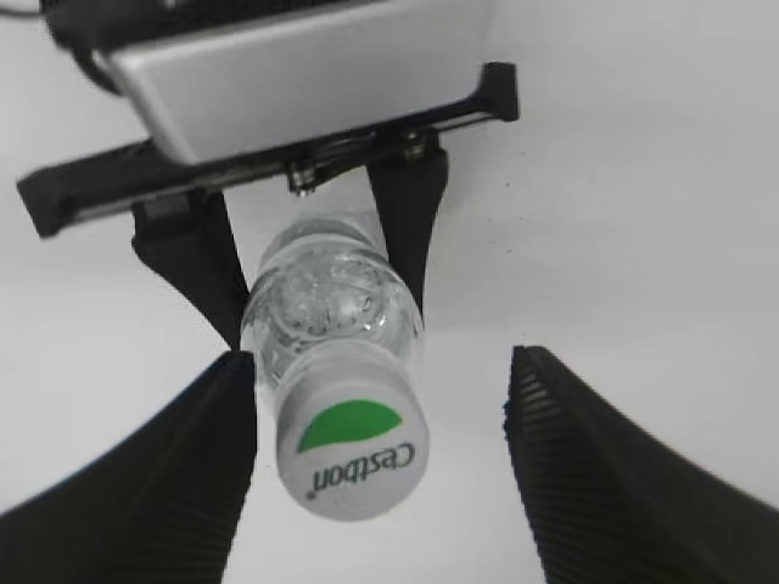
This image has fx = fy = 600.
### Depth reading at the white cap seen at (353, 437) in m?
approx. 0.116 metres

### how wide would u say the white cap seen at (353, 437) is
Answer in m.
approx. 0.030 metres

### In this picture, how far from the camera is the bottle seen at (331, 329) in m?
approx. 0.157 metres

